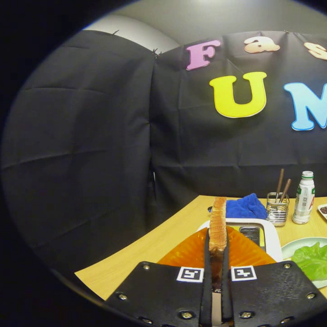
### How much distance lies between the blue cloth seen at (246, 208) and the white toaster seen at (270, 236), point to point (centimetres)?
30.6

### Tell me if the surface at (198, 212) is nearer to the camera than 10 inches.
No

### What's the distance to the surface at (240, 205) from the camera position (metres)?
0.431

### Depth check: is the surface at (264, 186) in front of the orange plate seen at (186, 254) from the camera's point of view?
No

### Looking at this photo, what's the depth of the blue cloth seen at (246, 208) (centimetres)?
41.2

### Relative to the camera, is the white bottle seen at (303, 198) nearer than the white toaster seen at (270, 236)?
No

